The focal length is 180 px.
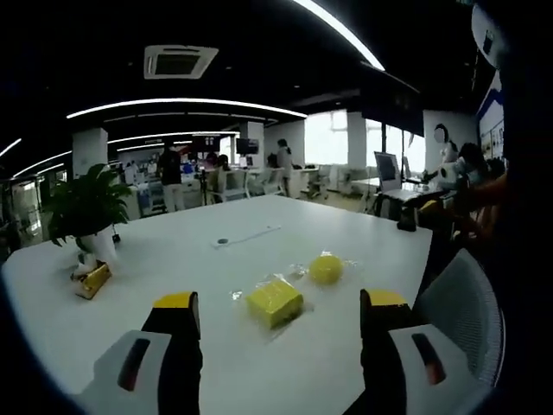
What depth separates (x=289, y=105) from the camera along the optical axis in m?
4.991

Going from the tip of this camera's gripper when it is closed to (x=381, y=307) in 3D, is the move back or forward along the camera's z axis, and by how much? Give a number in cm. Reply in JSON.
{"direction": "back", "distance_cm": 4.9}

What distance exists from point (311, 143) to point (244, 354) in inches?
249.04

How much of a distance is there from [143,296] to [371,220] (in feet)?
3.096

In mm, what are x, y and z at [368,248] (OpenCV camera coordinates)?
(295, 137, 551)

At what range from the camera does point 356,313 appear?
29.4 cm

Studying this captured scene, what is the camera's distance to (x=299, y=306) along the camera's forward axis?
311mm

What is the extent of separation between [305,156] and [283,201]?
5.352 m

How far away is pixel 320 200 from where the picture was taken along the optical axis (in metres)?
4.752

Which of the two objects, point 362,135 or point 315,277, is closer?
point 315,277

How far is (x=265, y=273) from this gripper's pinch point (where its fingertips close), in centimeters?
34.7

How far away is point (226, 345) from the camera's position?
0.755 feet

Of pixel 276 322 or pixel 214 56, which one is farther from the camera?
pixel 214 56

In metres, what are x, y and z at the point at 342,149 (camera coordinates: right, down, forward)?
(1.909, -1.787, 5.173)

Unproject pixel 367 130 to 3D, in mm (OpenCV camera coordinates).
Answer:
(2507, -2193, 4488)

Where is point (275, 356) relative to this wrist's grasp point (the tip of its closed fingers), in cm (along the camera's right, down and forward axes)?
(-0.5, 18.1, 9.1)

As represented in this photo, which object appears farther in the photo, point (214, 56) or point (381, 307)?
point (214, 56)

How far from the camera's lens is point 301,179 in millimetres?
4993

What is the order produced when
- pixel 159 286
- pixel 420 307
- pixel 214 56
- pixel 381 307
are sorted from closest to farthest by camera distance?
pixel 381 307
pixel 420 307
pixel 159 286
pixel 214 56

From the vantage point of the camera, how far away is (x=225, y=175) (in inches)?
101.14

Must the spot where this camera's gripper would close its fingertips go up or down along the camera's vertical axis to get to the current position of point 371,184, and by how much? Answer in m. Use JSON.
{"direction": "up", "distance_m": 0.345}

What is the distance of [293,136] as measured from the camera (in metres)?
6.388

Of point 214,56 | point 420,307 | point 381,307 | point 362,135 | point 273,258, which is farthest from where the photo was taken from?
point 362,135

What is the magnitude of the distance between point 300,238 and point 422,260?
0.442 metres

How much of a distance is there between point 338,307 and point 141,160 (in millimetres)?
6767

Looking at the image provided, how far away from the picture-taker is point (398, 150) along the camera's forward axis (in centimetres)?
393.4

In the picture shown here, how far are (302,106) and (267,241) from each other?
17.886 feet
